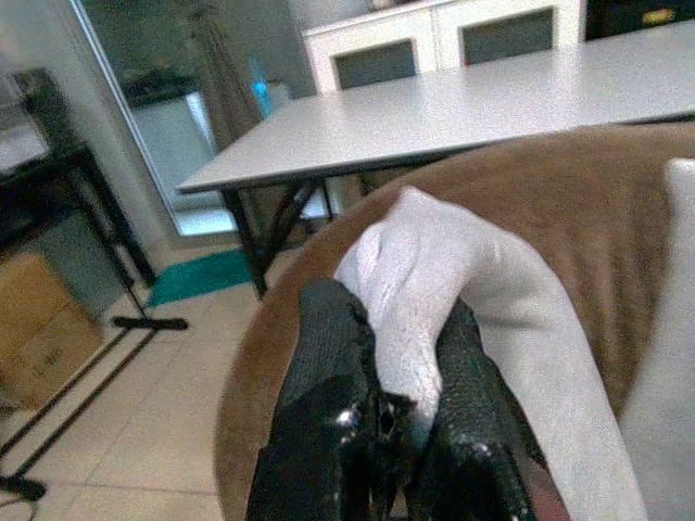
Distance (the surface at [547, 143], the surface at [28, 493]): 138 cm
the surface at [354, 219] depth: 55 cm
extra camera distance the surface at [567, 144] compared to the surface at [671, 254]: 10 cm
